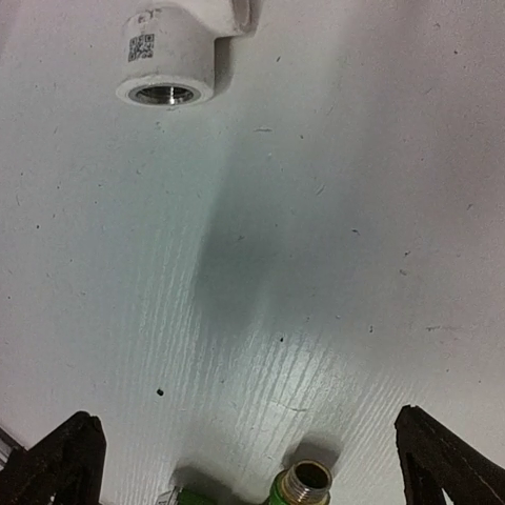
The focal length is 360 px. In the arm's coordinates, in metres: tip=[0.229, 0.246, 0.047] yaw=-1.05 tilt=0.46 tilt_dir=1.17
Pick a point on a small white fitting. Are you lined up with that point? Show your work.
Small white fitting: pixel (168, 63)
Spot straight below the gripper: (289, 363)
Offset right in the image: about -0.034 m
Offset up in the image: about 0.113 m
Image right, in the arm's axes = (cos(yaw), sin(yaw)) = (cos(-1.05), sin(-1.05)) = (0.498, -0.867)
Image up, in the arm's axes = (-sin(yaw), cos(yaw)) = (0.867, 0.498)
Move = offset right * image right + offset up * image up = -0.034 * (0.498, -0.867) + 0.113 * (0.867, 0.498) = (0.081, 0.086) m
Goal = tip + move = (0.229, 0.246) + (0.081, 0.086) = (0.310, 0.332) m
Distance to move = sqrt(0.081^2 + 0.086^2) = 0.118 m
Lined up (within 0.02 m)? 0.118 >= 0.02, so no
